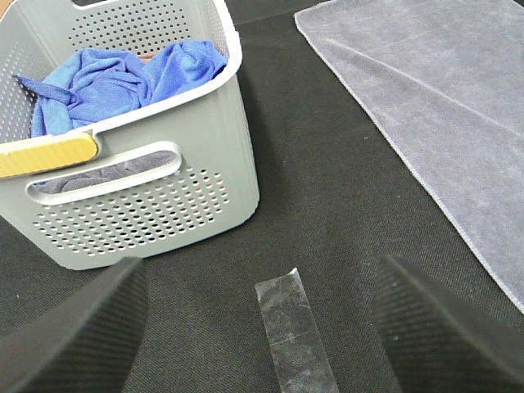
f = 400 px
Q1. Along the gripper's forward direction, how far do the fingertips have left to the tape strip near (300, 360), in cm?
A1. ~16.6 centimeters

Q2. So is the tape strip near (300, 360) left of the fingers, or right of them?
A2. right

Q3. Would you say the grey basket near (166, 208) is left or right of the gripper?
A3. left

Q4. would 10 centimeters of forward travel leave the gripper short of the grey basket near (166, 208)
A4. yes

